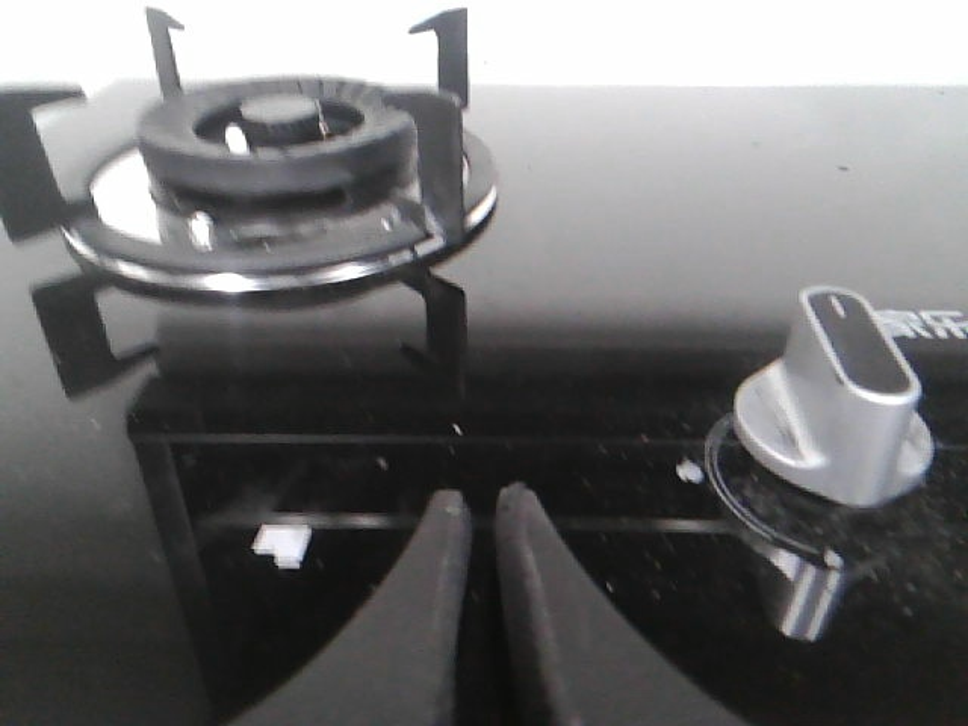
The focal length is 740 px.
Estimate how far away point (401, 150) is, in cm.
31.8
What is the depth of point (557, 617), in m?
0.077
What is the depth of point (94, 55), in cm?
57.6
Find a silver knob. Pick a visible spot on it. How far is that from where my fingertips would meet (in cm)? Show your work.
Where the fingertips would meet: pixel (482, 544), depth ≈ 11.6 cm
Silver knob: pixel (828, 416), depth ≈ 16.2 cm
Ahead = object depth − fingertip depth = 16.2 − 11.6 = 4.6 cm
Right of the fingertips ≈ 7.4 cm
Down from the fingertips ≈ -1.5 cm
Straight-line distance = √(ahead² + right² + down²) = √(4.6² + 7.4² + (-1.5)²) = 8.8 cm
